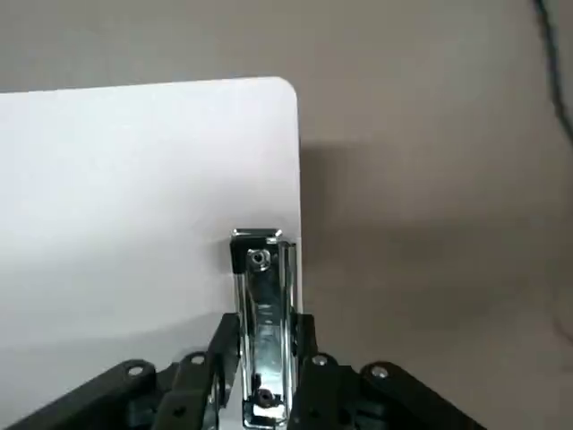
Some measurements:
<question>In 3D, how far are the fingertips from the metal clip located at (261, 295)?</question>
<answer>Roughly 2.1 centimeters</answer>
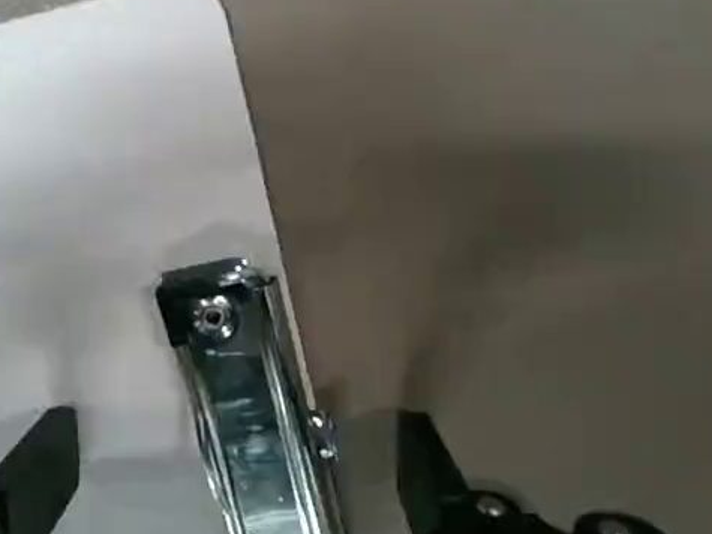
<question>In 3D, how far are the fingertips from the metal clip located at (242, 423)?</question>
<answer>Roughly 1.9 centimeters</answer>
